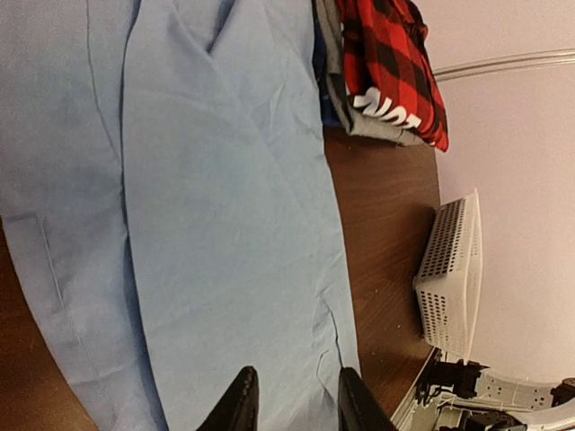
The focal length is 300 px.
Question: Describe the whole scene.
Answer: A light blue garment is spread out on a brown wooden surface, with dark gripper fingers visible at the bottom edge. Folded fabric, including a red and black checked piece, sits at the top, and a white perforated basket stands near a pale wall on the right. Some dark items and cables are in the lower right corner.

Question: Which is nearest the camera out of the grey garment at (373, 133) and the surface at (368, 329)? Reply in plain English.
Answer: Going with the grey garment at (373, 133).

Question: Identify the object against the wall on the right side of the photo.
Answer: It is a white plastic basket with small holes in its sides.

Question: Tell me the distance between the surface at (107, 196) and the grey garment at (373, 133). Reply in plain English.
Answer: Somewhere around 0.247 metres.

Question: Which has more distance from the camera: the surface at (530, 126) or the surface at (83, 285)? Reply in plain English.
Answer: It would be the surface at (530, 126).

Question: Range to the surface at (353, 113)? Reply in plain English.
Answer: 0.257 metres, roughly.

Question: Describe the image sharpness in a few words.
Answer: Slightly soft and grainy.

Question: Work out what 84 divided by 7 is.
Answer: 84 divided by 7 is 12.

